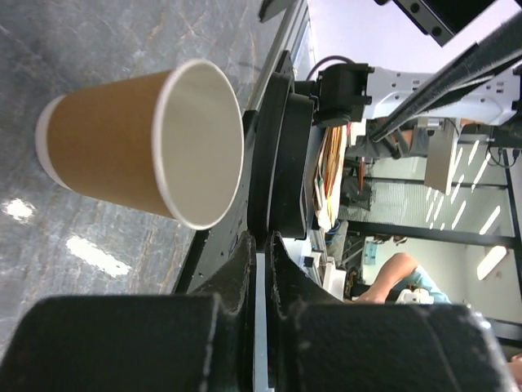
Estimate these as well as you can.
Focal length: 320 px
What does the tan cup measure across, in metres? Format: JSON
Answer: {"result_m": 0.069}
Estimate depth: the tan cup. [metres] Format: JSON
Answer: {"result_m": 0.132}
What is the maximum extent of the tan cup, in metres? Format: JSON
Answer: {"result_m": 0.112}
